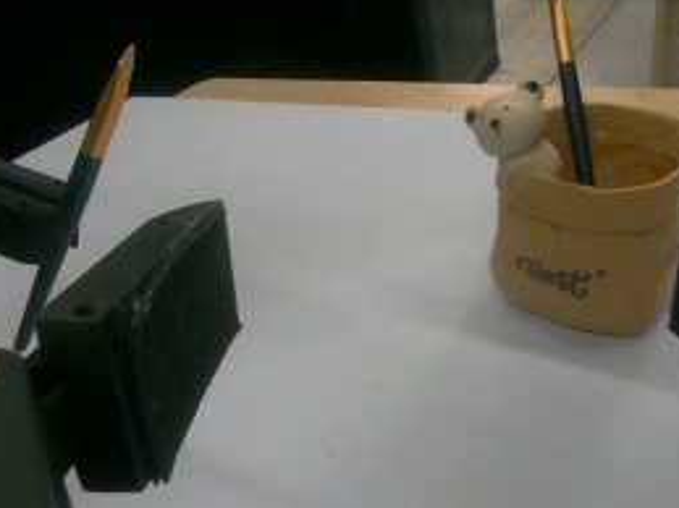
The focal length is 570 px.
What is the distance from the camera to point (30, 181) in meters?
0.220

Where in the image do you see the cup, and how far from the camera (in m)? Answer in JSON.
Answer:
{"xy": [601, 216], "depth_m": 0.195}

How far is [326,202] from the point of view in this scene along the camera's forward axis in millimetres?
383

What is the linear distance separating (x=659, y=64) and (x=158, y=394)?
1.646 m

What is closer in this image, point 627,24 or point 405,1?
point 405,1

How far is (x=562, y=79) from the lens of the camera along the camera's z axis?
23.7 cm

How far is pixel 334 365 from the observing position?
265 millimetres

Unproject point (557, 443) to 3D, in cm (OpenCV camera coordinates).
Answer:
(8.0, 7.0, 20.2)

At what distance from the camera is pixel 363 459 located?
22.1 cm

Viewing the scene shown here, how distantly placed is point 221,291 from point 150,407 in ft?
0.081

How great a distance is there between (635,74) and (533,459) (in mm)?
2133

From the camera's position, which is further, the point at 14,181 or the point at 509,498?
the point at 14,181

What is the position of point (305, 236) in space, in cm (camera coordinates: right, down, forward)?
(-2.0, -1.1, 35.7)

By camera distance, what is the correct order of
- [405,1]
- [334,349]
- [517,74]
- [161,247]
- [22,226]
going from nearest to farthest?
[161,247], [22,226], [334,349], [405,1], [517,74]

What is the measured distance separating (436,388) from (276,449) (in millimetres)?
69

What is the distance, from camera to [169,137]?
545 mm

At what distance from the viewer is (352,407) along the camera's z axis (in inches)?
9.56

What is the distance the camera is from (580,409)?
209 millimetres
